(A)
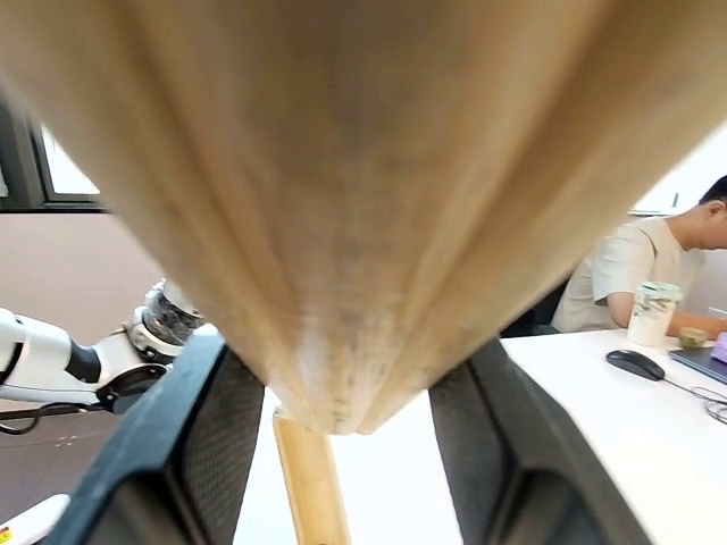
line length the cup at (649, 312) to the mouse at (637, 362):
171 mm
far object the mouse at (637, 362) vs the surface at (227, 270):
the mouse at (637, 362)
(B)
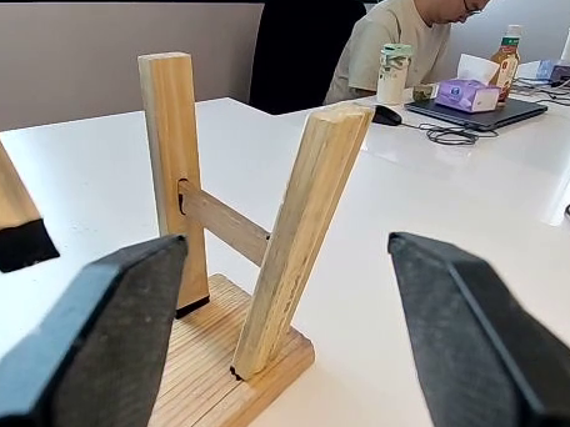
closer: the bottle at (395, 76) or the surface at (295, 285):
the surface at (295, 285)
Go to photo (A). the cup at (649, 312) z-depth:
774 mm
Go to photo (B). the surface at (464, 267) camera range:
70 mm
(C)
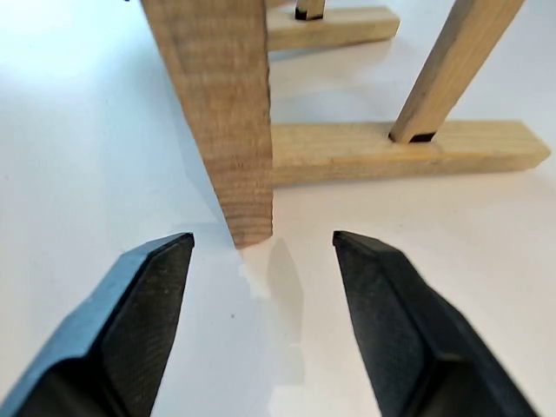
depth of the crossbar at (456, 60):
126 mm
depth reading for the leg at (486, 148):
170 mm
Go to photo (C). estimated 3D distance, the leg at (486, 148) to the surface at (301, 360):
174 mm
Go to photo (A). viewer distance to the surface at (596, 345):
790 mm
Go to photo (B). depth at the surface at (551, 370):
53 mm
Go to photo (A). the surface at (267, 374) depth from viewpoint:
76 mm
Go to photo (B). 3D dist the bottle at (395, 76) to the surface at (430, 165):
377 mm
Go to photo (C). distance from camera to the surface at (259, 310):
131 mm
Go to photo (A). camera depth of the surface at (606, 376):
672 mm
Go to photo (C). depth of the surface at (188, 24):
64 mm
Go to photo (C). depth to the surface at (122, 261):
71 mm
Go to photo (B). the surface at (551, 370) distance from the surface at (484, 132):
869 mm
